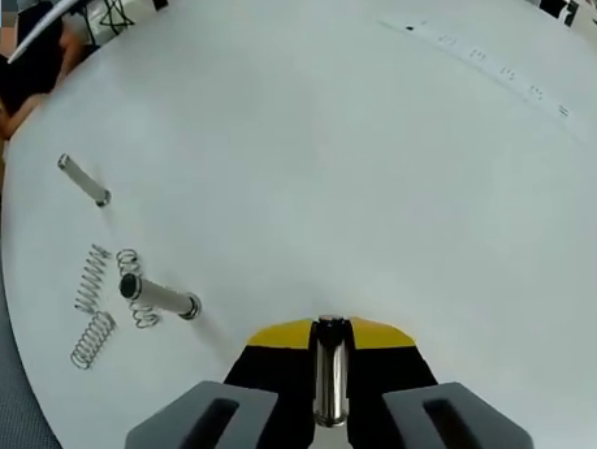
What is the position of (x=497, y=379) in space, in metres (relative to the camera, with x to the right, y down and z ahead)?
(0.114, 0.096, 0.113)

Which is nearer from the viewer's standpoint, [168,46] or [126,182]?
[126,182]

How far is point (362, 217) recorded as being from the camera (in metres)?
0.167

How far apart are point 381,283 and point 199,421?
0.404ft

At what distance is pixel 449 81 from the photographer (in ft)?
0.708

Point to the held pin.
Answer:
(331, 381)

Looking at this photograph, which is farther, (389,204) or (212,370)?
(389,204)

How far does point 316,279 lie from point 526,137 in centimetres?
22.7

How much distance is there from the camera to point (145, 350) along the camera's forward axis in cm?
14.5

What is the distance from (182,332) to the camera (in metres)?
0.148

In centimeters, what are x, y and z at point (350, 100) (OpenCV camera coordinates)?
(4.3, -10.3, 21.2)

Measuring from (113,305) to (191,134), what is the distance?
0.150 meters

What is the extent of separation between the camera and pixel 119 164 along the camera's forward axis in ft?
0.697

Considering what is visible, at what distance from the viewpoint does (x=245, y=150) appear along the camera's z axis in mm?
199

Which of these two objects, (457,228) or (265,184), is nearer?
(457,228)

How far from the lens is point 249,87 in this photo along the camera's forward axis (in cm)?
23.2

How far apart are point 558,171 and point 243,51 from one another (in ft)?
1.150

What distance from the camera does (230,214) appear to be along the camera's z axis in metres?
0.178
